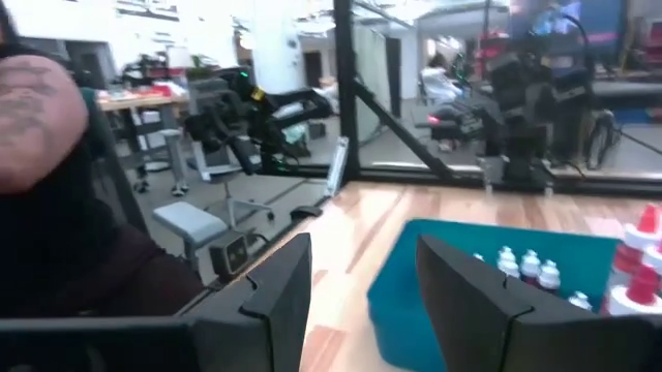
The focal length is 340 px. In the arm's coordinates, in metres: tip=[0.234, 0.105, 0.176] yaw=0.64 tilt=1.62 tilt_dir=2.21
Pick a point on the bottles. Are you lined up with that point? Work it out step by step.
Bottles: at (527, 266)
Going straight down, the gripper lands: below the image
Gap right in the image ≈ 0.202 m
Gap up in the image ≈ 0.225 m
Image right, in the arm's axes = (cos(yaw), sin(yaw)) = (cos(0.64), sin(0.64)) = (0.802, 0.597)
Image up, in the arm's axes = (-sin(yaw), cos(yaw)) = (-0.597, 0.802)
Move = gap right × image right + gap up × image up = 0.202 × (0.802, 0.597) + 0.225 × (-0.597, 0.802) = (0.028, 0.301) m
Goal = tip + move = (0.234, 0.105) + (0.028, 0.301) = (0.262, 0.406) m
Distance to move = √(0.028² + 0.301²) = 0.302 m
Lined up (within 0.02 m)? 0.302 ≥ 0.02, so no
